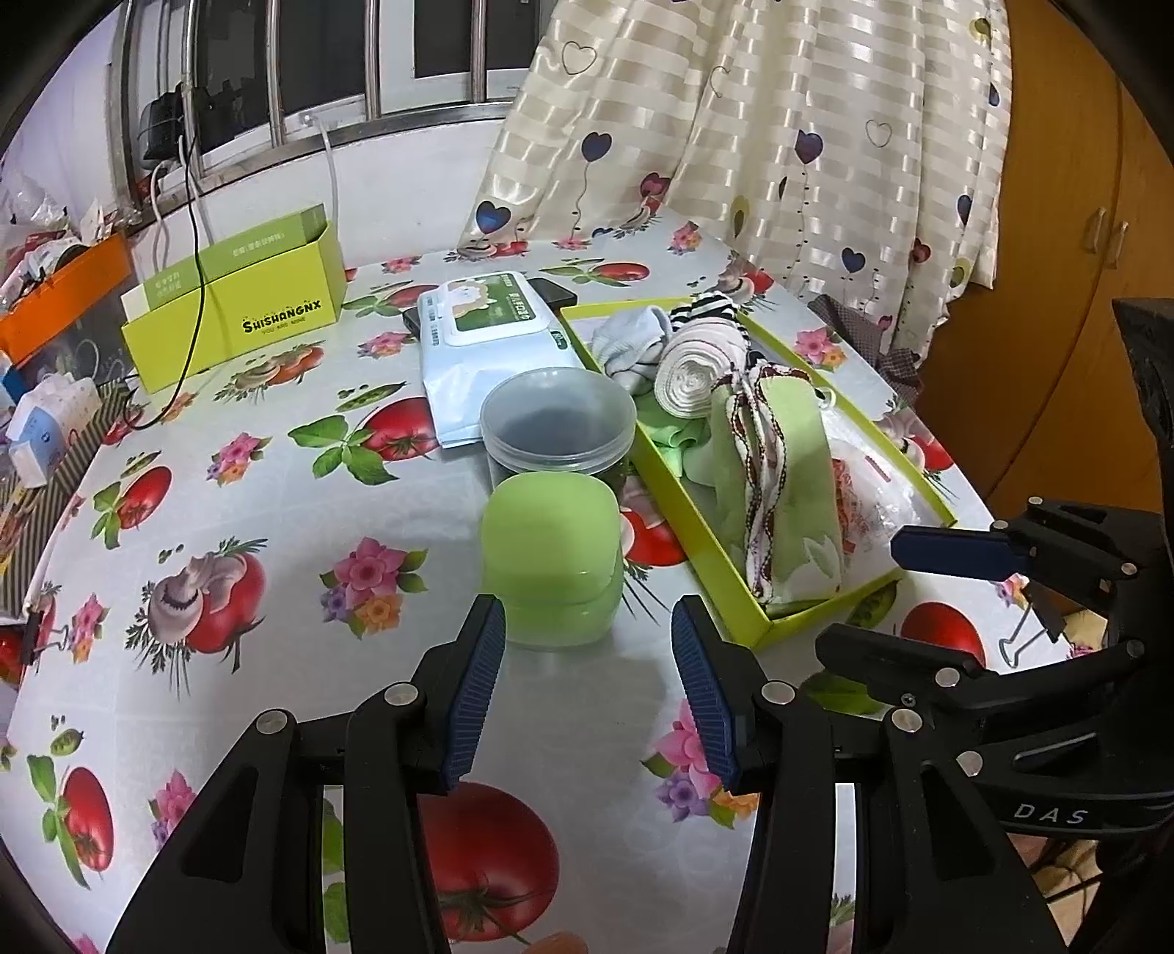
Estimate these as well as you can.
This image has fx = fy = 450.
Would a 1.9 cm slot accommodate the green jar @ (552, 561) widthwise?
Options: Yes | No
No
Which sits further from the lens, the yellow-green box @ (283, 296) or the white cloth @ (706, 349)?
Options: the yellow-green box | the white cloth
the yellow-green box
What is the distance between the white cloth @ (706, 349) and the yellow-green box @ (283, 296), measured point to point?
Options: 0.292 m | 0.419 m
0.419 m
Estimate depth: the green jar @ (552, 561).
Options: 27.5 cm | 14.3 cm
14.3 cm
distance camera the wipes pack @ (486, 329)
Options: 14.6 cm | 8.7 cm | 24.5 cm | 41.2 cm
24.5 cm
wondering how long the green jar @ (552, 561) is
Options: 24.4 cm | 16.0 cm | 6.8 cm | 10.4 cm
6.8 cm
